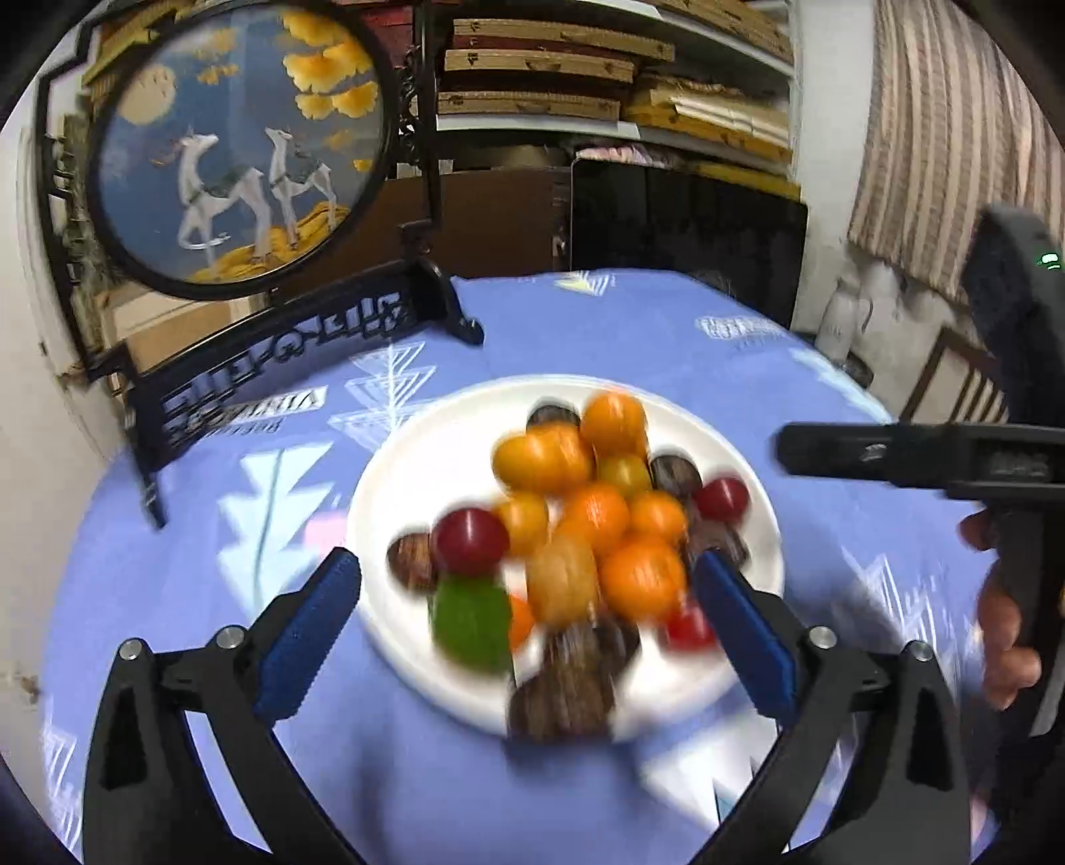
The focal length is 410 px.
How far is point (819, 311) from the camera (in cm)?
126.8
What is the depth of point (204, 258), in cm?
24.3
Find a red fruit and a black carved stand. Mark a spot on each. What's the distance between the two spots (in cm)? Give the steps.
Red fruit: at (471, 539), depth ~ 18.0 cm
Black carved stand: at (175, 400), depth ~ 27.3 cm
Gap in the image plane ~ 31.0 cm
Depth gap = 27.3 - 18.0 = 9.3 cm
Distance = sqrt(gap in the image plane**2 + depth gap**2) = sqrt(31.0**2 + 9.3**2) = 32.4 cm
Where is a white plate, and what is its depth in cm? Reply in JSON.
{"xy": [434, 464], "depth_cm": 27.6}
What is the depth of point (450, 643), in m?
0.162
